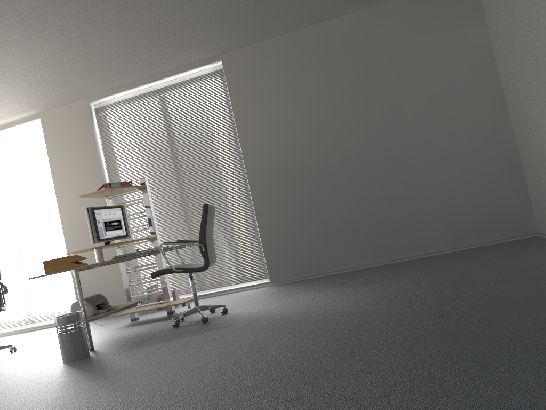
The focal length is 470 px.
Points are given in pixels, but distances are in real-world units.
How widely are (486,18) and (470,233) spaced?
7.82 ft

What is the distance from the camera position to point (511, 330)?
2190 millimetres

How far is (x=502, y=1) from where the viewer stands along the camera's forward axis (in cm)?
457

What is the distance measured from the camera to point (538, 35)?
3.88m

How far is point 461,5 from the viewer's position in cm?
533

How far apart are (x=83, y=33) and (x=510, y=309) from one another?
445 centimetres

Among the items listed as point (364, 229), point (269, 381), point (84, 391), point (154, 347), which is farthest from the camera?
point (364, 229)

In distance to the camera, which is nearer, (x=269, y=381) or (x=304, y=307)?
(x=269, y=381)

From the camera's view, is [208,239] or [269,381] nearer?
[269,381]

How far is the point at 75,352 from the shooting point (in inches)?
149

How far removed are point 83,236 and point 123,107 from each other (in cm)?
186

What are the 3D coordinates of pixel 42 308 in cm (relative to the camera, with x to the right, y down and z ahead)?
(-338, 152, 694)

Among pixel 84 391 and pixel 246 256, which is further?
pixel 246 256

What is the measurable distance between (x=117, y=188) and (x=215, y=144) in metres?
1.57

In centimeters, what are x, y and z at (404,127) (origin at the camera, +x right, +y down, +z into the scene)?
(153, -89, 549)

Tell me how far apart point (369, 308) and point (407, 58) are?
132 inches

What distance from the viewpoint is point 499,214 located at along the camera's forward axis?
17.2 ft

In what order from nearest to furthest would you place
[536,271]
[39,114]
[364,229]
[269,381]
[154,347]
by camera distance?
1. [269,381]
2. [536,271]
3. [154,347]
4. [364,229]
5. [39,114]

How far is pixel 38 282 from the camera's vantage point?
6.96 meters

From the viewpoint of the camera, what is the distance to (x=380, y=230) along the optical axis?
18.3 ft

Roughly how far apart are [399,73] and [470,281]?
9.44ft

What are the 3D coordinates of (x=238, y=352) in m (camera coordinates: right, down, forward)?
(-0.21, 0.91, 2.91)

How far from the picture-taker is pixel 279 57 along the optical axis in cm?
585
